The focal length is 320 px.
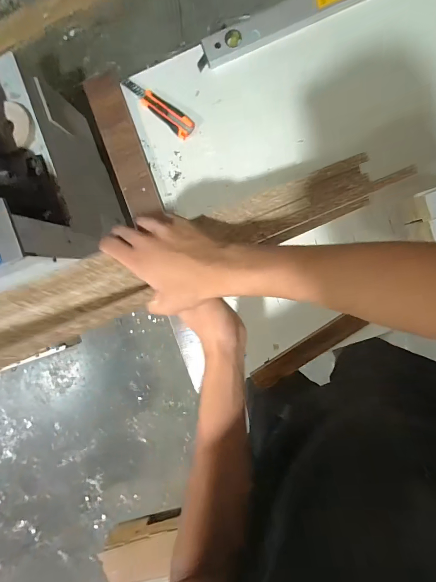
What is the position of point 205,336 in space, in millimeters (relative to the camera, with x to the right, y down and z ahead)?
(-16, 58, 401)

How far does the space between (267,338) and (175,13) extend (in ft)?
4.97

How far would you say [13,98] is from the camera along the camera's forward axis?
959 mm

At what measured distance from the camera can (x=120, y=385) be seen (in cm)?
153.9

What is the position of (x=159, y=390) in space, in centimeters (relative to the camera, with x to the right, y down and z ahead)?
(-27.4, 46.9, 149.7)

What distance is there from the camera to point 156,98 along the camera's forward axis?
667mm

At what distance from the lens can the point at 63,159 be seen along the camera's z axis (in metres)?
1.02

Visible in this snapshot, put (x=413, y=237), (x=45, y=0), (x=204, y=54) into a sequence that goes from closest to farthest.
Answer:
(x=413, y=237) → (x=204, y=54) → (x=45, y=0)

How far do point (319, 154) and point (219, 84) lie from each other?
247mm

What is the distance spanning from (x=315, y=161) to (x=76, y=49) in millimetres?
1491

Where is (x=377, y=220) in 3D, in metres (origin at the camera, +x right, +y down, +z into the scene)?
(0.311, -0.137, 0.619)

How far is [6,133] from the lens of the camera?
97.8 centimetres

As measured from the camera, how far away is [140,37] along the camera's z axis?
1.46 m

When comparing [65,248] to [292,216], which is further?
[65,248]

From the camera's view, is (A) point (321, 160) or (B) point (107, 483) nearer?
(A) point (321, 160)

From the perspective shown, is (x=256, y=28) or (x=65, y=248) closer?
(x=256, y=28)

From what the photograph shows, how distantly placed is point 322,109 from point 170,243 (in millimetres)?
483

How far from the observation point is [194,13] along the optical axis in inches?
53.14

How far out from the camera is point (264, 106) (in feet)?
2.04

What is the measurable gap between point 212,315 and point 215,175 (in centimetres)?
38.9

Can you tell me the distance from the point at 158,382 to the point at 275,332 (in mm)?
968

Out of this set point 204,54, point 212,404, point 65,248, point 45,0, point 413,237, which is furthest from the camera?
point 45,0

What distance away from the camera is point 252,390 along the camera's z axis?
677 mm
